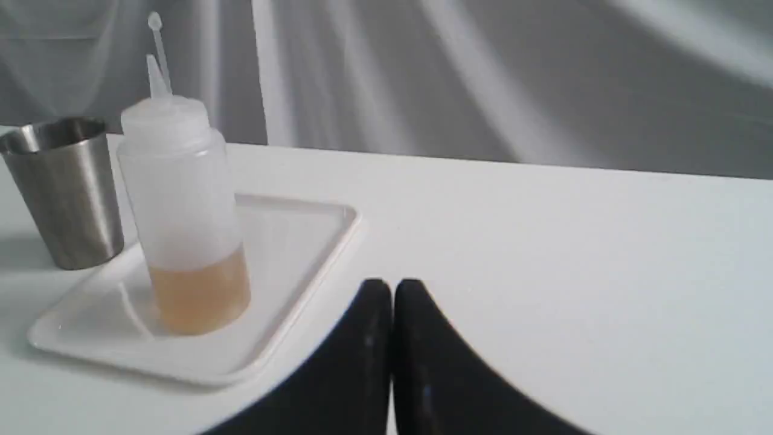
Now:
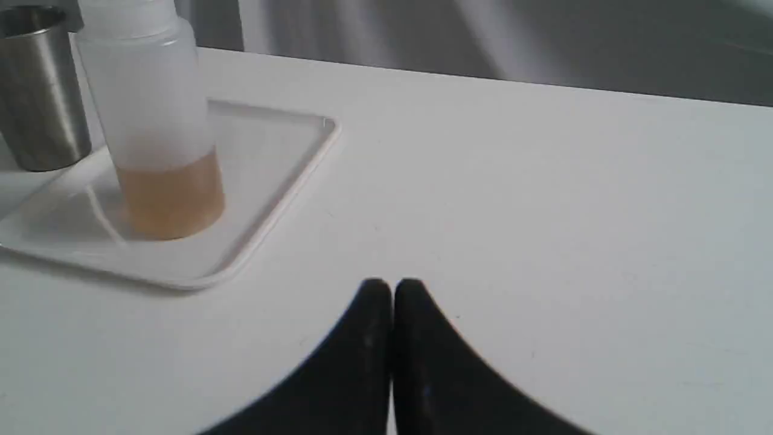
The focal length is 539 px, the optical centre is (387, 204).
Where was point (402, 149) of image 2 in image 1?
[420, 236]
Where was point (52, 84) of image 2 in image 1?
[91, 189]
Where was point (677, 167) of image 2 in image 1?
[693, 245]
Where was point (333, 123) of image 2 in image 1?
[354, 212]
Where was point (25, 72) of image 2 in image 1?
[67, 178]
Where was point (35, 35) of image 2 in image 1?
[78, 145]
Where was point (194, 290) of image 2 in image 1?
[222, 386]
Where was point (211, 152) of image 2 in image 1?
[239, 249]
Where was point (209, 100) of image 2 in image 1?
[236, 196]
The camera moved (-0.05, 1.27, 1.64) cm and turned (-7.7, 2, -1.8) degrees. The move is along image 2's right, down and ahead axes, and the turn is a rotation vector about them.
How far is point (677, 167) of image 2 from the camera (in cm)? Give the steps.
In image 1: (693, 245)
Lens distortion: small
With the camera's turn undone = (693, 245) rotated by (7.7, -2, 1.8) degrees = (668, 181)
Shift in y = 181 - 167 = 14 px
Pixels from centre = 181 - 204 = -23 px
Depth = (focal length * move down - pixels from centre * move ahead) / shift = (539 * 1.27 - (-23) * 1.64) / 14 = (684.53 - (-37.72)) / 14 = 722.25 / 14 = 51.6 cm
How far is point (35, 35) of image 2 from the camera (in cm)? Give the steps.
In image 1: (78, 145)
Lens distortion: small
With the camera's turn undone = (78, 145) rotated by (7.7, -2, 1.8) degrees = (47, 57)
Shift in y = 57 - 35 = 22 px
Pixels from centre = 57 - 204 = -147 px
Depth = (focal length * move down - pixels from centre * move ahead) / shift = (539 * 1.27 - (-147) * 1.64) / 22 = (684.53 - (-241.08)) / 22 = 925.61 / 22 = 42.1 cm
